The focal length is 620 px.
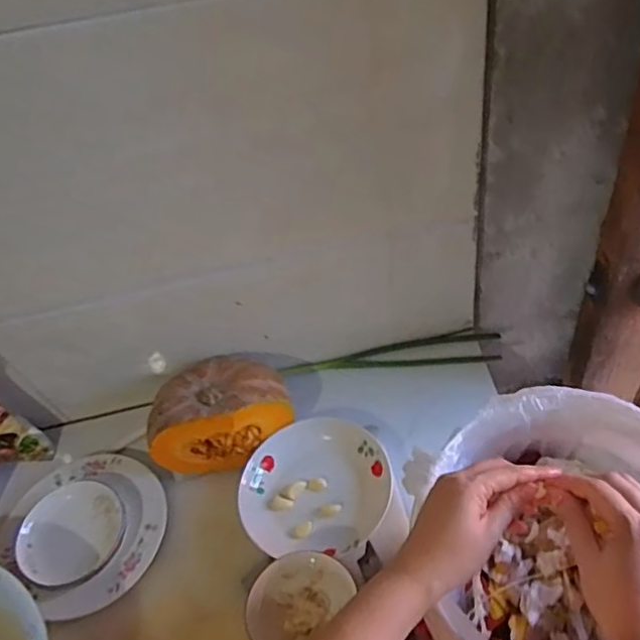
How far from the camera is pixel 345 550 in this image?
0.700 metres

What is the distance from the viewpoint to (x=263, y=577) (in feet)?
2.201

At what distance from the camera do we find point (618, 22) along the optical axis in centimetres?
59.2

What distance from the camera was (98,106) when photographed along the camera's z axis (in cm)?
60.1

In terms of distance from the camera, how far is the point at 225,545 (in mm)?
767

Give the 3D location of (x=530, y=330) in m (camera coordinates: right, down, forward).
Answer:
(0.346, 0.017, 0.967)

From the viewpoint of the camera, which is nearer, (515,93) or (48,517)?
(515,93)

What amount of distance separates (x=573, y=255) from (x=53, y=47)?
0.660m

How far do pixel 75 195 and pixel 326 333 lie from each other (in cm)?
34.6

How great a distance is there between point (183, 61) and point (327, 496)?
501mm

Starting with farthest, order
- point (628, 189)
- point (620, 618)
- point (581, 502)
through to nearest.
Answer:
point (628, 189) > point (581, 502) > point (620, 618)

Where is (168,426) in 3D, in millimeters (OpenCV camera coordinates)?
(-174, 129, 763)

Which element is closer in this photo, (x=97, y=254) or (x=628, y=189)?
(x=628, y=189)

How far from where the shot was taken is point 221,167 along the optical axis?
66.9 cm

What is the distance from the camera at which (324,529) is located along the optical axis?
741mm

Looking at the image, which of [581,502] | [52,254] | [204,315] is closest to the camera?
[581,502]

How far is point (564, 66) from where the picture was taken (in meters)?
0.622

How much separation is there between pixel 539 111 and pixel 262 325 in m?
0.432

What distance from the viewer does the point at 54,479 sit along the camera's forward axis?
835 millimetres

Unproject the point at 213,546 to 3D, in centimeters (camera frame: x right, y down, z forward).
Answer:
(-12.5, 27.9, 76.8)

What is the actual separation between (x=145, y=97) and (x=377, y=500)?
504 millimetres

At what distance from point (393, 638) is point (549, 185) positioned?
57.0 cm

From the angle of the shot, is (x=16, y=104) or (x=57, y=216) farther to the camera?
(x=57, y=216)
